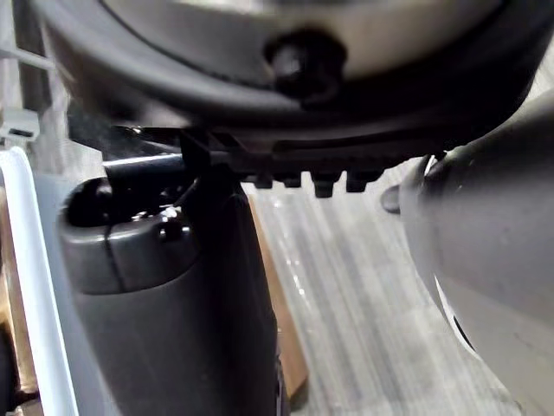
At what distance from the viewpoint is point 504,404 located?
1.847 feet

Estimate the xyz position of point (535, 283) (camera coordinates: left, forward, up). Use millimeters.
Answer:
(-65, 66, -18)

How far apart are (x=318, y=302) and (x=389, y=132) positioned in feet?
2.431

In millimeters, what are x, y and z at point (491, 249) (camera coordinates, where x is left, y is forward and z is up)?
(-65, 80, -11)

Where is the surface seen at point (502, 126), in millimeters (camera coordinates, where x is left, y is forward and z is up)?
(-64, 75, 25)

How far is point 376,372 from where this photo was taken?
2.272 ft

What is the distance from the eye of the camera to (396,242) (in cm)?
62.4

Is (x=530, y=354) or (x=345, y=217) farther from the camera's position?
(x=345, y=217)

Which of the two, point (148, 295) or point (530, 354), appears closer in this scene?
point (148, 295)

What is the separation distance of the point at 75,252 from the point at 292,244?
720 millimetres

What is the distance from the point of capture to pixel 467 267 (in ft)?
0.304

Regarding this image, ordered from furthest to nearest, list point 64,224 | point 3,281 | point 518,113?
point 3,281 > point 518,113 > point 64,224

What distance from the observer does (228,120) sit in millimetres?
59

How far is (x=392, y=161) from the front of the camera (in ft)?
0.239

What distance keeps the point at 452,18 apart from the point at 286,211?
70.8cm

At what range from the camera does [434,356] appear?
0.622 metres

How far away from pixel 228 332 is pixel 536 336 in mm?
83

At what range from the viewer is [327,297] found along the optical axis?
729 mm

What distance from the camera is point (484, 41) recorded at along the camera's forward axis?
0.051 m

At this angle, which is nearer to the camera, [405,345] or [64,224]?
[64,224]

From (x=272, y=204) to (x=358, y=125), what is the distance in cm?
71.5

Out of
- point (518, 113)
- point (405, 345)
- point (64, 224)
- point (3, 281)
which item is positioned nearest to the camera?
point (64, 224)

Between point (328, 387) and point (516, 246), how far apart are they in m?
0.862
